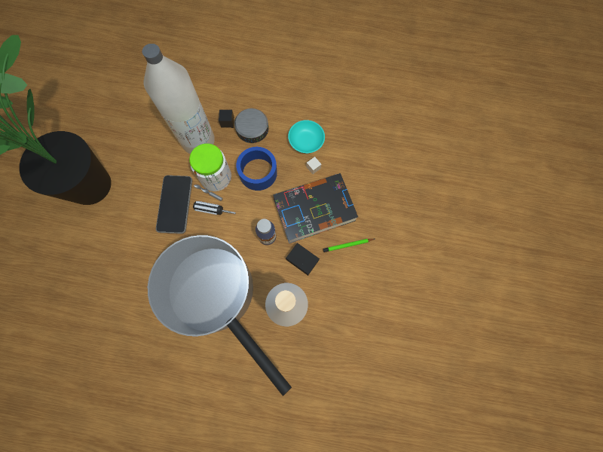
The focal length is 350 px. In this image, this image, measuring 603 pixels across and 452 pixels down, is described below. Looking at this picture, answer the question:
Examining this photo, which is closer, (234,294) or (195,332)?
(195,332)

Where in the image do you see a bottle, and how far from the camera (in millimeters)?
(265, 232), 752 millimeters

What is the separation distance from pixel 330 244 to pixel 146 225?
44.5 centimetres

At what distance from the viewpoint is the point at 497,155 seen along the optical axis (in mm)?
922

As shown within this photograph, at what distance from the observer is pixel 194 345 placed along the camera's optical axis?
2.566ft

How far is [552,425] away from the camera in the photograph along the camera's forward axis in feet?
2.49

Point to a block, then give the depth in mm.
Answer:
[226,118], 893 mm

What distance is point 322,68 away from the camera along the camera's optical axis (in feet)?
3.21

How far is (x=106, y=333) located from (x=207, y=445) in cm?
32.6

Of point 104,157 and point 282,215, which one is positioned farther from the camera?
point 104,157

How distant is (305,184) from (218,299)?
336mm

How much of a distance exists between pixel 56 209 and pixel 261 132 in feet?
1.74

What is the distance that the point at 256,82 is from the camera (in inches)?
37.84

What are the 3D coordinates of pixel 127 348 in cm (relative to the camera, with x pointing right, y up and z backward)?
(-38.4, -27.0, -77.7)

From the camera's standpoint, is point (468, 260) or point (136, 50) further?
point (136, 50)

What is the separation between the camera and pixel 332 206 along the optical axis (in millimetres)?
839

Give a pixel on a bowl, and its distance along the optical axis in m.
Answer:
[306,136], 0.918 m

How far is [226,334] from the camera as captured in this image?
79.0 centimetres

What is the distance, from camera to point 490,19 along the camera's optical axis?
3.401ft

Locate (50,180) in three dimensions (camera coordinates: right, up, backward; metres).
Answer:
(-0.521, 0.095, -0.734)
